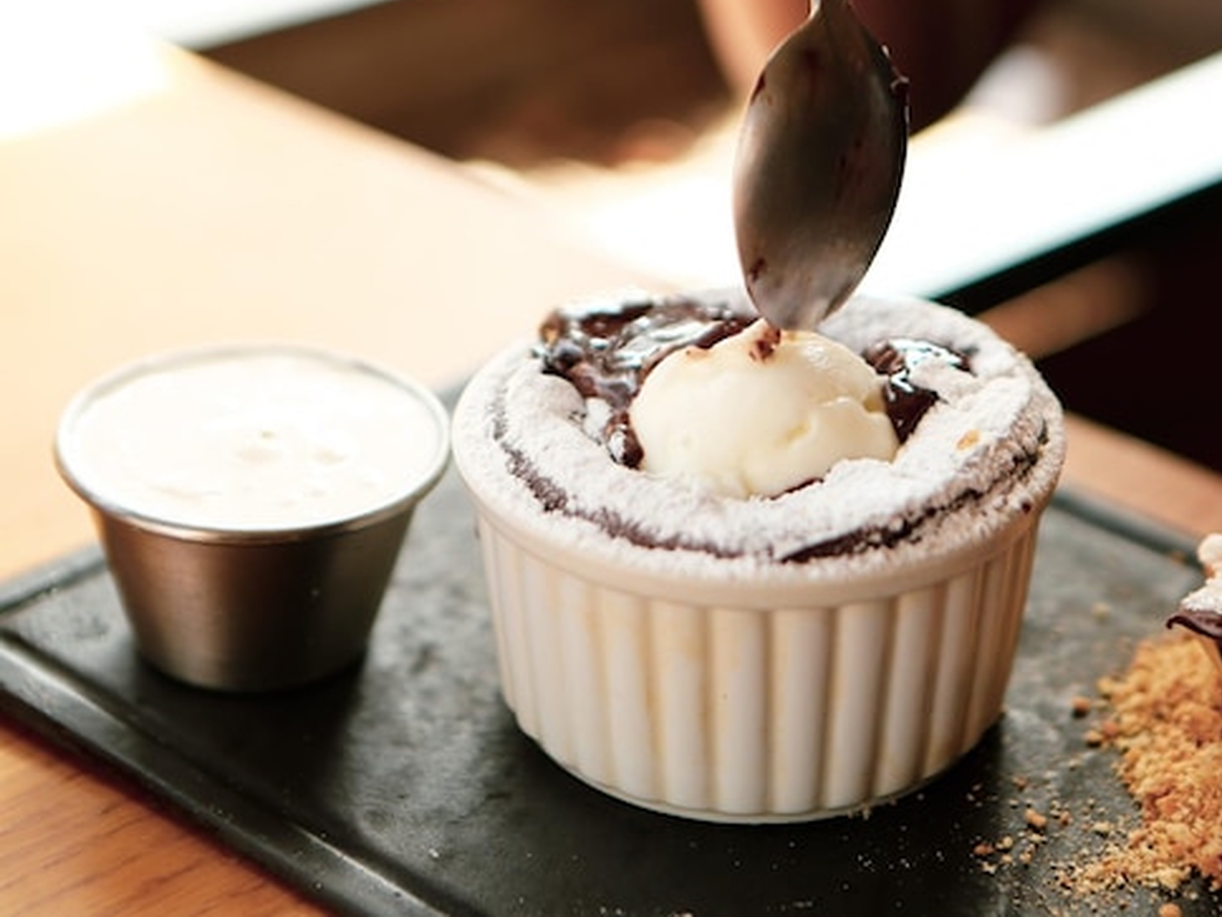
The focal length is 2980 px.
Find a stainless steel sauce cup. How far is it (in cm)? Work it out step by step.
Location: (233, 531)
Edges: (102, 531), (445, 461)
Size in the image = √((445 − 102)² + (531 − 461)²) = 350 px
Actual size ≈ 5.7 cm
Depth = focal length × actual size / size in the image = 2980 × 5.7 / 350 = 48.5 cm
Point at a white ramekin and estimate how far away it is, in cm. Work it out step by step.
Location: (751, 650)
Edges: (498, 635), (1013, 660)
Size in the image = √((1013 − 498)² + (660 − 635)²) = 516 px
Actual size ≈ 7.9 cm
Depth = focal length × actual size / size in the image = 2980 × 7.9 / 516 = 45.6 cm
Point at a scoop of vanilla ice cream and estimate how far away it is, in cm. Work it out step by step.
Location: (761, 413)
Edges: (632, 420), (882, 405)
Size in the image = √((882 − 632)² + (420 − 405)²) = 250 px
Actual size ≈ 3.8 cm
Depth = focal length × actual size / size in the image = 2980 × 3.8 / 250 = 45.3 cm
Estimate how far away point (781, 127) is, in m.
0.45
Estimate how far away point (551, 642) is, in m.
0.46
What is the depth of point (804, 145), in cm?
44.8
